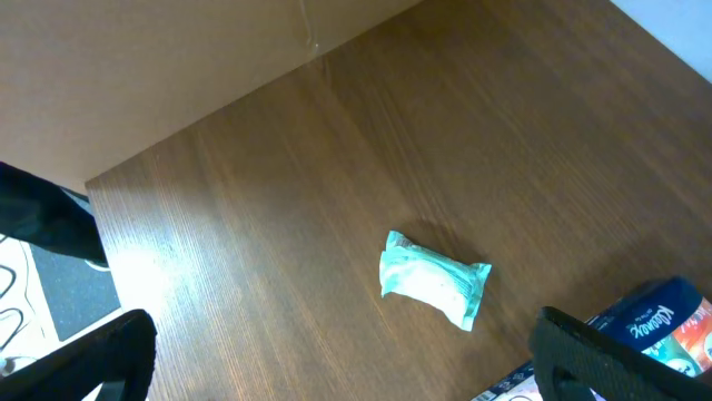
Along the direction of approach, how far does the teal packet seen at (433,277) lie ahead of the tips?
It's 0.241 metres.
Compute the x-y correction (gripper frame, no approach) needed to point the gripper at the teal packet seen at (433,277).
Shift 0.082 metres right and 0.171 metres down.
